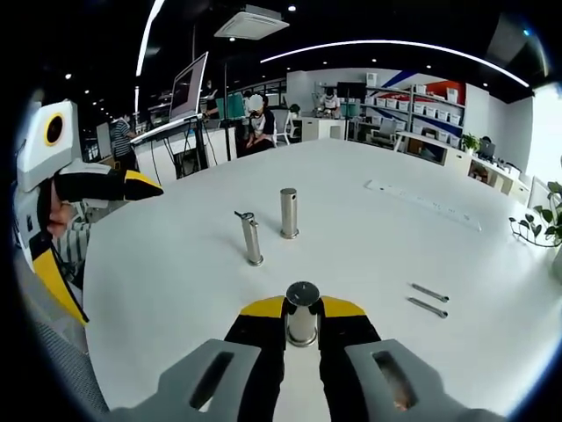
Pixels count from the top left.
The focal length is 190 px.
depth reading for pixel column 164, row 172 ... 1.60 m
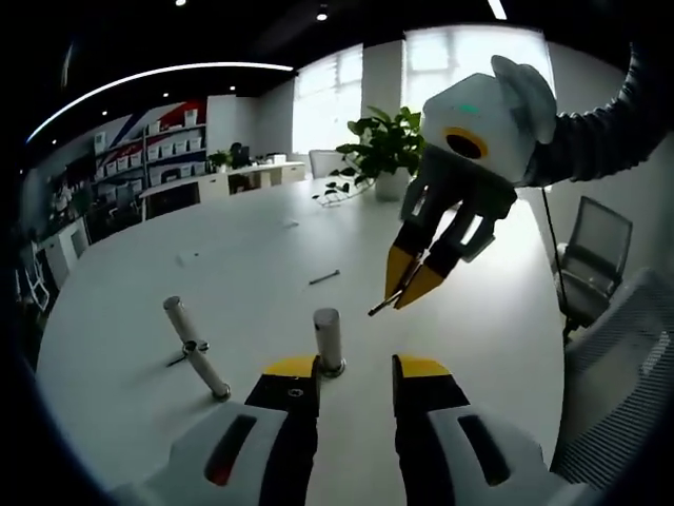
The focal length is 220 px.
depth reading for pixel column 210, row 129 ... 3.74 m
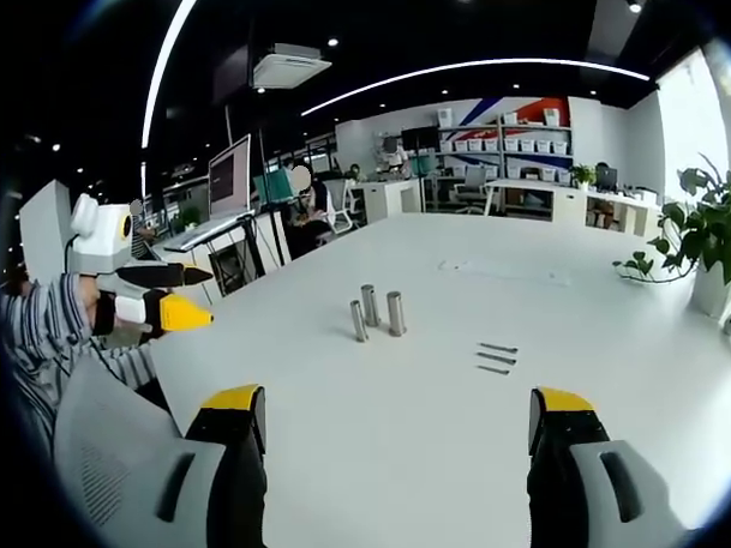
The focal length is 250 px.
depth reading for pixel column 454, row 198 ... 4.84 m
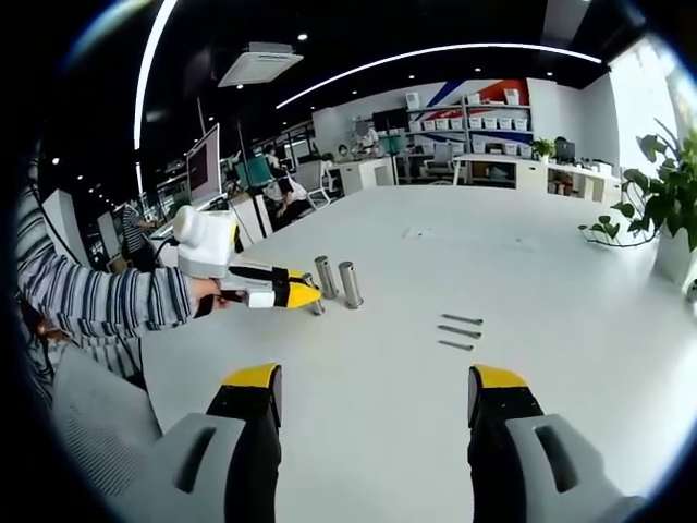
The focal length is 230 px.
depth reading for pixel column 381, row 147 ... 4.23 m
